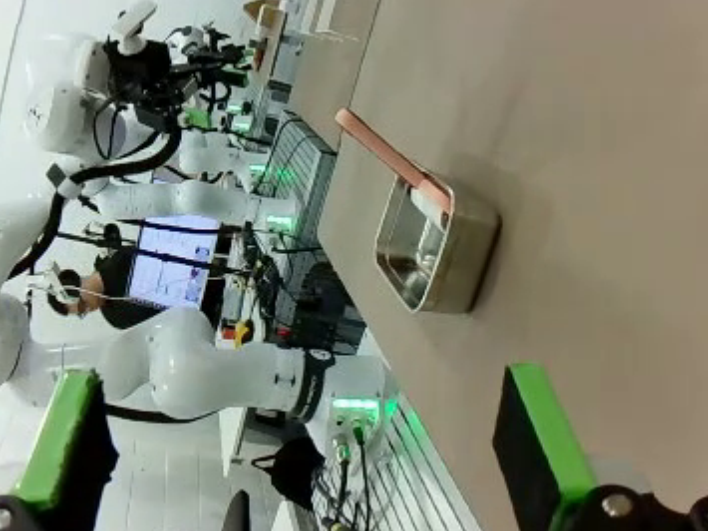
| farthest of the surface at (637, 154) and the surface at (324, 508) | the surface at (324, 508) |
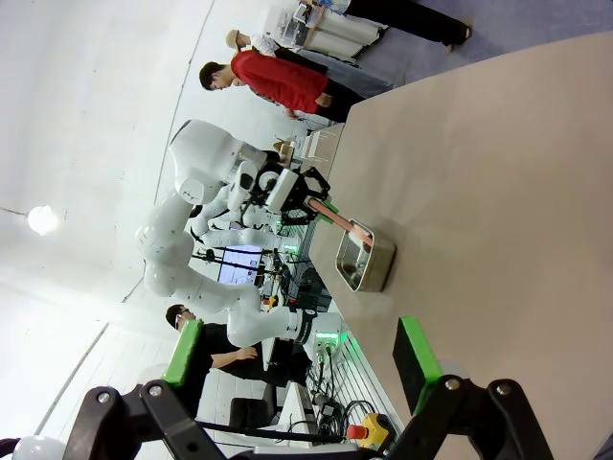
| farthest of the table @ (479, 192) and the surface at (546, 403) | the table @ (479, 192) |
